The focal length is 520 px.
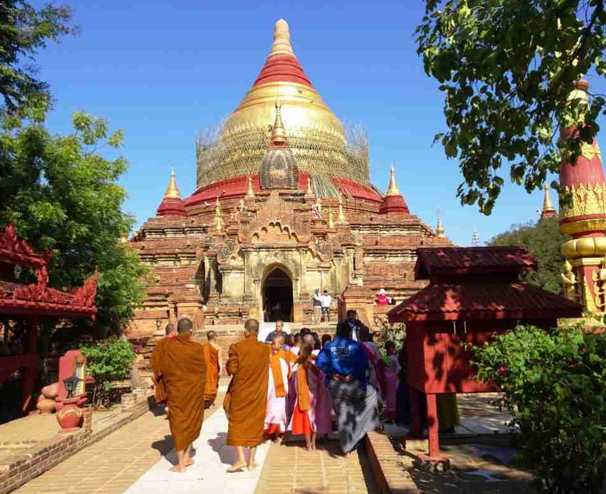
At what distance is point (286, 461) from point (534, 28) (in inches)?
221

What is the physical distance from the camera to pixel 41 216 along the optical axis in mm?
11215

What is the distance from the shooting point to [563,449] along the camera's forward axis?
3.90 meters

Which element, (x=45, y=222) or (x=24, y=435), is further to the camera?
(x=45, y=222)

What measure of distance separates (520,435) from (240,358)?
3216 millimetres

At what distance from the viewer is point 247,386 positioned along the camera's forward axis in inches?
244

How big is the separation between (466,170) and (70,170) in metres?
9.48

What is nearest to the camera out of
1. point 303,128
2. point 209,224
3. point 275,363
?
point 275,363

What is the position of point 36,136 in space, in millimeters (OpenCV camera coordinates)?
(-6157, -2564, 12102)

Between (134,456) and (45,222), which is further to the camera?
(45,222)

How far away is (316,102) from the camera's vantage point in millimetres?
43840

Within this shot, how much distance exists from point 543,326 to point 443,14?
408cm

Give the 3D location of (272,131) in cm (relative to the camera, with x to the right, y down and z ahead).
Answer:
(-217, -835, 3748)

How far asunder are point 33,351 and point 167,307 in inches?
336

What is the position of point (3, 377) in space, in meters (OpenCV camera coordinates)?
(-5.63, 2.45, 9.89)

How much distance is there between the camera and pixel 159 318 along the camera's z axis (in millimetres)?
19315

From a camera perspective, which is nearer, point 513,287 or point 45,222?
point 513,287

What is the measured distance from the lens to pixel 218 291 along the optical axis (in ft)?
80.6

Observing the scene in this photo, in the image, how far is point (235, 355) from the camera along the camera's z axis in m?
6.28

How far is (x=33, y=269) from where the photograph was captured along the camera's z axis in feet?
36.3

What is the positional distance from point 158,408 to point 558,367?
878 cm

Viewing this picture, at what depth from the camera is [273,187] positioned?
31.8 m

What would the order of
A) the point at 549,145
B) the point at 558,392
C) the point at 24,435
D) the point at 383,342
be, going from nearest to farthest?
the point at 558,392
the point at 549,145
the point at 24,435
the point at 383,342
